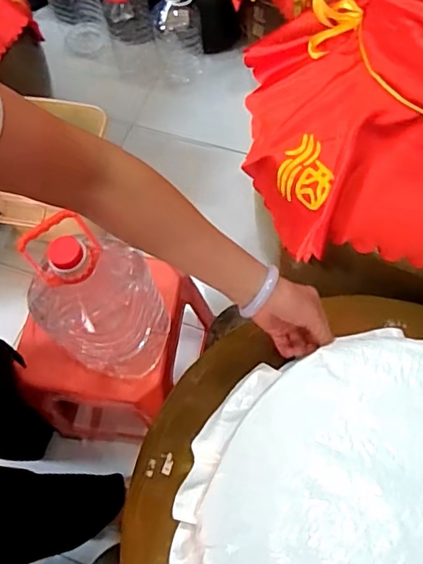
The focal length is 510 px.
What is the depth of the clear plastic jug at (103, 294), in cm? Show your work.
Endpoints: (26, 231), (158, 364)
Physical size ≈ 28.1 cm
Apparent size = √((158 − 26)² + (364 − 231)²) = 187 px
Depth = focal length × physical size ÷ apparent size = 510 × 28.1 ÷ 187 = 76.6 cm
